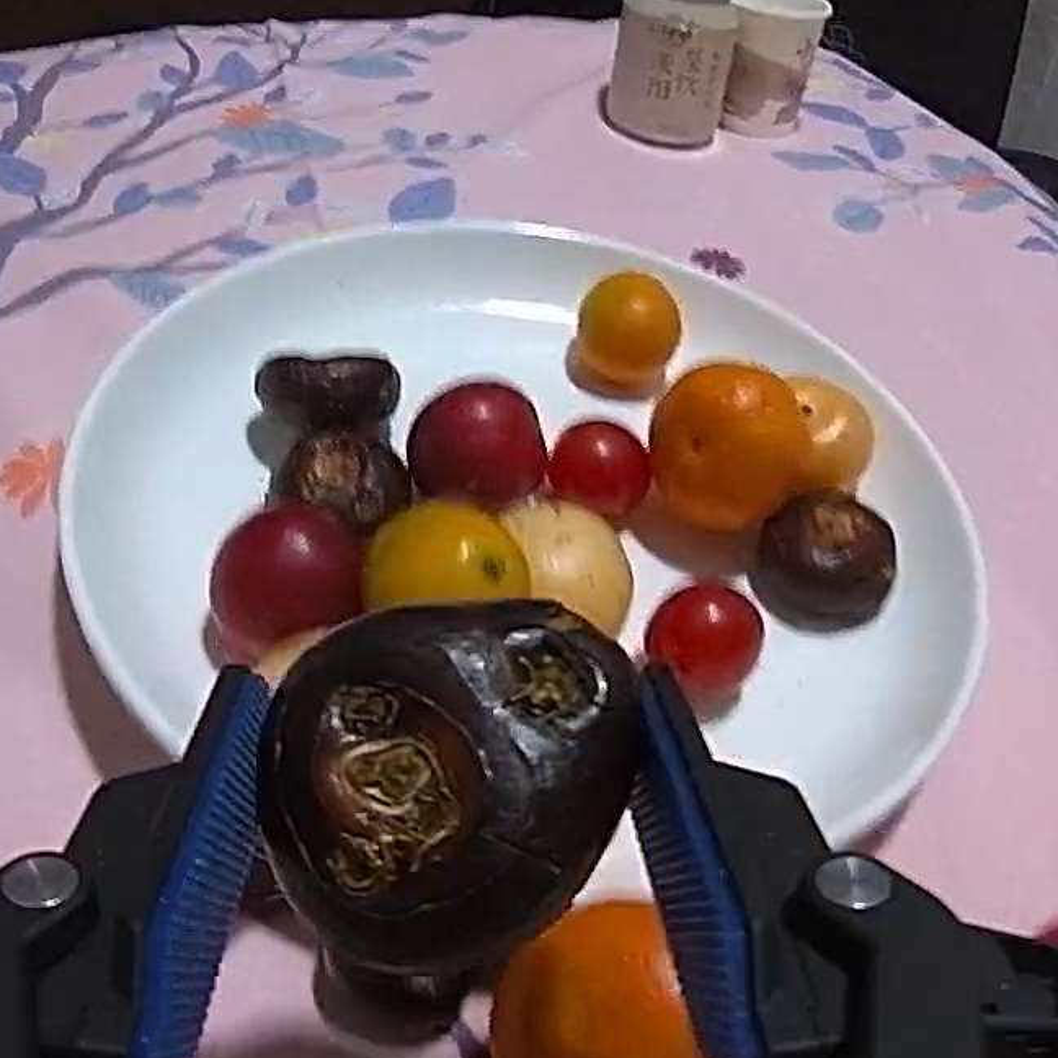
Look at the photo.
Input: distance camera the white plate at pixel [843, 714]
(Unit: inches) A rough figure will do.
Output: Maybe 10 in.
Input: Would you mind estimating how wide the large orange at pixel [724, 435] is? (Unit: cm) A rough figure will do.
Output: It measures about 4 cm.
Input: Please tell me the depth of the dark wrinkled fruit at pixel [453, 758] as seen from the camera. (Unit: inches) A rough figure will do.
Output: It's roughly 4 in from the lens.
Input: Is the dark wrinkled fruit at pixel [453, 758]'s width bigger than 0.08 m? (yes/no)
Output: No.
